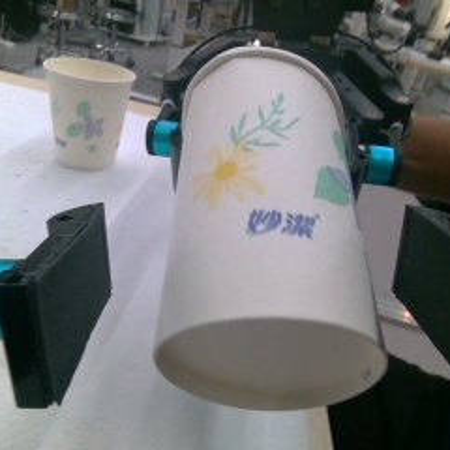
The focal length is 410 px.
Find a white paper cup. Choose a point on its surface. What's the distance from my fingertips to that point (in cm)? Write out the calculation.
Where the fingertips would meet: at (250, 251), depth ≈ 11.4 cm
White paper cup: at (90, 83), depth ≈ 31.1 cm
Ahead = object depth − fingertip depth = 31.1 − 11.4 = 19.7 cm
Right of the fingertips ≈ -10.5 cm
Down from the fingertips ≈ -11.6 cm
Straight-line distance = √(ahead² + right² + down²) = √(19.7² + (-10.5)² + (-11.6)²) = 25.2 cm
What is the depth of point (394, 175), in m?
0.155
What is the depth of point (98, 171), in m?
0.360
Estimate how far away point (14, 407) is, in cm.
16.5
